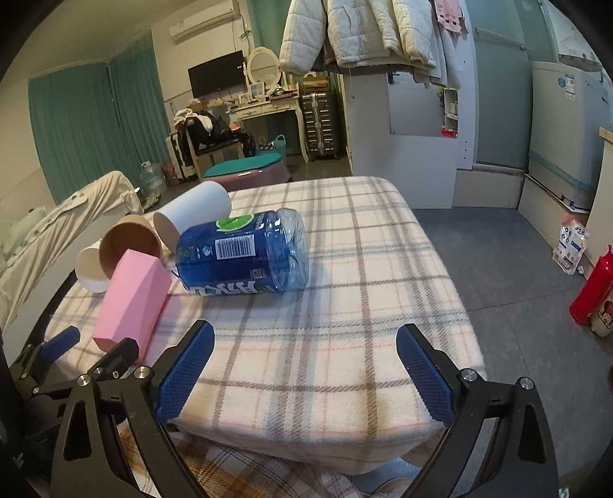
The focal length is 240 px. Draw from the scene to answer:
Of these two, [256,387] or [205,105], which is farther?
[205,105]

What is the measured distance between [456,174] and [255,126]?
2058 millimetres

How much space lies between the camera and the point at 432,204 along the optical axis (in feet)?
4.070

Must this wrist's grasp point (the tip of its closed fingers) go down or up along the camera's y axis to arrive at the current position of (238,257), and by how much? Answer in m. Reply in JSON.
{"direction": "up", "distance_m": 0.037}

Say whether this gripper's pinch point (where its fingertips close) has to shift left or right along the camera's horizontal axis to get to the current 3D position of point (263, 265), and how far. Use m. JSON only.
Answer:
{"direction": "left", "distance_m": 0.033}

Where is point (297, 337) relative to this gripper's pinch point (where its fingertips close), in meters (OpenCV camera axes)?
(-0.008, 0.024, 0.042)

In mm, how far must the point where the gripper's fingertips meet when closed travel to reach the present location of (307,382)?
48

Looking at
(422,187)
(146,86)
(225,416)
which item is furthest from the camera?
(146,86)

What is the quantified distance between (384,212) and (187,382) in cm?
28.5

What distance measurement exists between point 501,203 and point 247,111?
7.725 feet

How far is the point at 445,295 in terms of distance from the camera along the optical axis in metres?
0.175

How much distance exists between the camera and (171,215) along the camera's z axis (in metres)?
0.252

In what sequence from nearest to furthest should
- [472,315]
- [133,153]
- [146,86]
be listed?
[472,315] → [146,86] → [133,153]

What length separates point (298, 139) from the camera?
226.5 centimetres

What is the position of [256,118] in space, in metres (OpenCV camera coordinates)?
(-0.530, -1.497, 2.183)

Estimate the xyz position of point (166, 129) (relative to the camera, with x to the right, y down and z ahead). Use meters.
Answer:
(-1.959, -1.794, 2.517)

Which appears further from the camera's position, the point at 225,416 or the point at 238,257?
the point at 238,257

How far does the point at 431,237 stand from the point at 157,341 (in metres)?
1.179

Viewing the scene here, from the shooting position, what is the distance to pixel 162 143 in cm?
264.3

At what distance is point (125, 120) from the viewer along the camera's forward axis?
7.779 ft

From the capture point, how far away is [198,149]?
1.689m

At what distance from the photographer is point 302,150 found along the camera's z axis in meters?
2.207

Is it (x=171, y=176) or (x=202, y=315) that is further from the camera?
(x=171, y=176)

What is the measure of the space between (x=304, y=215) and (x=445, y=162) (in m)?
1.169

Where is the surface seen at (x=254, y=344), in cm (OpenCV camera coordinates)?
(-4.0, 6.8, 17.1)

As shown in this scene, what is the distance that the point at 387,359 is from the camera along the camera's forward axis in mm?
144

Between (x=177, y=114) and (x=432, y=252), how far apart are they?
2123mm
